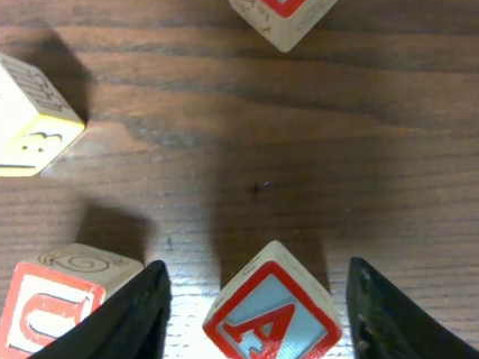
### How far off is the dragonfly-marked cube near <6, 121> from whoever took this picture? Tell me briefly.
About 11.2 centimeters.

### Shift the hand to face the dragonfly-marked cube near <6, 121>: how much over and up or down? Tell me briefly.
Move 7.6 centimeters left and 3.5 centimeters up to align with the dragonfly-marked cube near <6, 121>.

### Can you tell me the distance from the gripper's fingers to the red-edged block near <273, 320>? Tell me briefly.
roughly 1.3 centimeters

